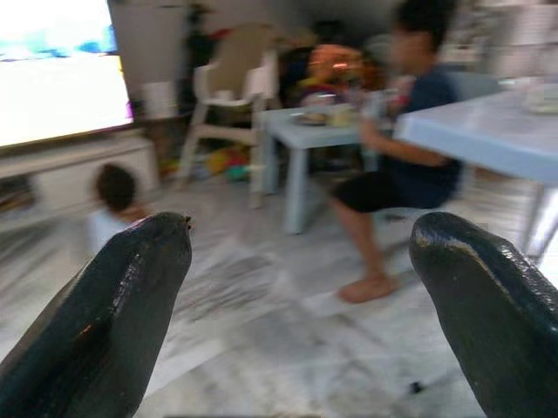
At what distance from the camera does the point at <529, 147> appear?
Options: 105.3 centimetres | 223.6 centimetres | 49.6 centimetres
49.6 centimetres
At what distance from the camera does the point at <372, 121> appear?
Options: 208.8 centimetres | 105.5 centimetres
105.5 centimetres
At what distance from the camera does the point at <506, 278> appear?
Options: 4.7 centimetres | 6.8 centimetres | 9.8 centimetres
6.8 centimetres
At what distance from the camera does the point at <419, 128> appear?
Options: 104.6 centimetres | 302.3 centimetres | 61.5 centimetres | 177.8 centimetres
61.5 centimetres
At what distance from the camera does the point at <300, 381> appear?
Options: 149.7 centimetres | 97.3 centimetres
97.3 centimetres
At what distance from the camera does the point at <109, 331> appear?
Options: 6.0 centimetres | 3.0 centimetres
6.0 centimetres
